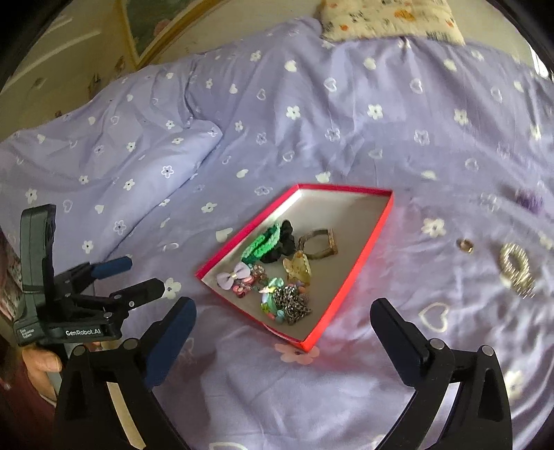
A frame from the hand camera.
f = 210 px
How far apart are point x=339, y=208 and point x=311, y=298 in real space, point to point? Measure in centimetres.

19.0

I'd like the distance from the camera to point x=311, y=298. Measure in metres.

0.242

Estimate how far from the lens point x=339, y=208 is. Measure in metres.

0.368

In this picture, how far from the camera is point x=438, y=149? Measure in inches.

14.7

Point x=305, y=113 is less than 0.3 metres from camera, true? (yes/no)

No.

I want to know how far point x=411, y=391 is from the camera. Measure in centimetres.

11.6

